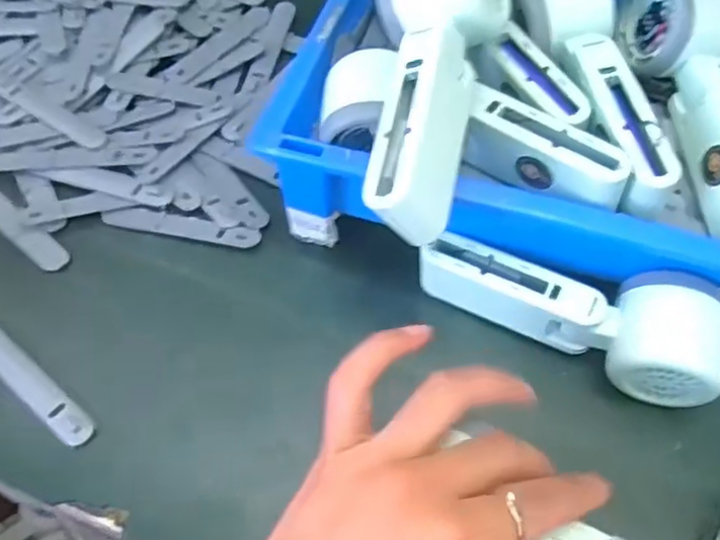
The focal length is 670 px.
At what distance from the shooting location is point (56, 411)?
361 mm

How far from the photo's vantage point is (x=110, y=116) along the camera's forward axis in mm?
455

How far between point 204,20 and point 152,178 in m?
0.147

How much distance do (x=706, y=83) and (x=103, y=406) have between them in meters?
0.367

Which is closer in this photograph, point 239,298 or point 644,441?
point 644,441

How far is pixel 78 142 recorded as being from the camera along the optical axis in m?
0.444

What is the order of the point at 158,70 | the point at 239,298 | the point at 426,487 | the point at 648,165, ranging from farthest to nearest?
the point at 158,70 → the point at 239,298 → the point at 648,165 → the point at 426,487

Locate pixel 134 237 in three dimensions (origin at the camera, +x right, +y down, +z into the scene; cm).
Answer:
(-13.3, -2.0, 41.8)

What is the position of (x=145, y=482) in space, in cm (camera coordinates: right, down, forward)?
(-10.5, 10.6, 35.6)

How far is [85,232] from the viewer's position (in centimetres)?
42.0

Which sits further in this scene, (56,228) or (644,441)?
(56,228)

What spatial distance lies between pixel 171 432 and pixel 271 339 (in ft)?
0.233

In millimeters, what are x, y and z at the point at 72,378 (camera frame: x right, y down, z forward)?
(-148, 56, 373)

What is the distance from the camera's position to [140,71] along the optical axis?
1.551 ft

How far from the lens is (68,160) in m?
0.440

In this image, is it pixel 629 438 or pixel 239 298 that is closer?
pixel 629 438

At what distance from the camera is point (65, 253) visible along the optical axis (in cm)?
41.3

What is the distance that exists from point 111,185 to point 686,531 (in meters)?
0.378

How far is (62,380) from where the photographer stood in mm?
372

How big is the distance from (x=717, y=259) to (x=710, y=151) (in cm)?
6.6

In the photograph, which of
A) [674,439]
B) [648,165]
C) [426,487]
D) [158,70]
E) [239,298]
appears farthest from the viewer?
[158,70]

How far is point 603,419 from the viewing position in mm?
362

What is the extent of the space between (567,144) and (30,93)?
0.348 metres
